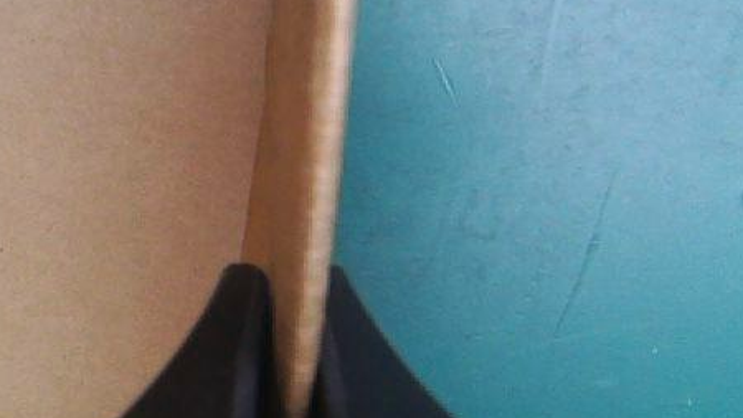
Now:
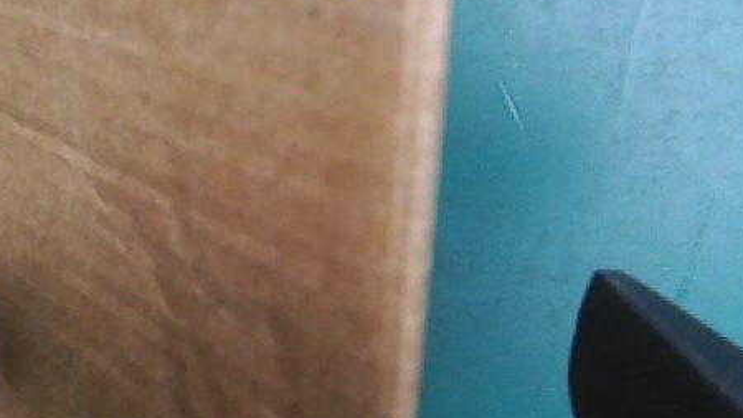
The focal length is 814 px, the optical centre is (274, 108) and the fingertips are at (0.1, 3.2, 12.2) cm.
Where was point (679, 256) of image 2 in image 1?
[589, 215]
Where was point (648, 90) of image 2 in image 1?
[563, 66]
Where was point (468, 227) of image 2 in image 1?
[406, 190]
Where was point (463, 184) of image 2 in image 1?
[401, 151]
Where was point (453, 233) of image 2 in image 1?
[392, 196]
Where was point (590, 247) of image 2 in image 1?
[512, 207]
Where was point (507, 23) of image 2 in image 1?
[443, 6]
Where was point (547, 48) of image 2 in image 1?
[477, 29]
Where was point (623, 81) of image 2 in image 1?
[542, 59]
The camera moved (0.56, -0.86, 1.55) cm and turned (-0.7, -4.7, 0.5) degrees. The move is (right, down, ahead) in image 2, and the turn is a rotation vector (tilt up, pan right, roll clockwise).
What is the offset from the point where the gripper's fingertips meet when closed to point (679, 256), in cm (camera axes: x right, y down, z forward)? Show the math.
Match in image 1: (589, 215)
Lens distortion: small
Corrected for the turn = (589, 215) rotated by (0.7, 4.7, -0.5) degrees = (669, 205)
Parallax in y = 205 - 256 = -51 px
Pixels from centre = 205 - 108 = 97 px
Depth = (focal length · move down - pixels from centre · move ahead) / parallax = (814 · (-0.86) - 97 · 1.55) / (-51) = (-700.04 - 150.35) / (-51) = -850.39 / (-51) = 16.7 cm
Right of the camera = (x - centre x) · depth / focal length = (679 - 274) · 16.7 / 814 = 8.3 cm
Down from the camera = (y - centre y) · depth / focal length = (256 - 108) · 16.7 / 814 = 3.0 cm
Offset = (right, down, depth) - fingertips = (8.3, 3.0, 16.7) - (0.1, 3.2, 12.2) = (8.2, -0.2, 4.5) cm
Would the fingertips close on that exact spot? no
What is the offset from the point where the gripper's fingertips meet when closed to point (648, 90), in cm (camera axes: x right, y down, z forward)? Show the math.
Match in image 1: (563, 66)
Lens distortion: small
Corrected for the turn = (563, 66) rotated by (0.7, 4.7, -0.5) degrees = (640, 52)
Parallax in y = 52 - 90 = -38 px
Pixels from centre = 52 - 108 = -56 px
Depth = (focal length · move down - pixels from centre · move ahead) / parallax = (814 · (-0.86) - (-56) · 1.55) / (-38) = (-700.04 - (-86.8)) / (-38) = -613.24 / (-38) = 16.1 cm
Right of the camera = (x - centre x) · depth / focal length = (648 - 274) · 16.1 / 814 = 7.4 cm
Down from the camera = (y - centre y) · depth / focal length = (90 - 108) · 16.1 / 814 = -0.4 cm
Offset = (right, down, depth) - fingertips = (7.4, -0.4, 16.1) - (0.1, 3.2, 12.2) = (7.3, -3.6, 3.9) cm
Would the fingertips close on that exact spot? no
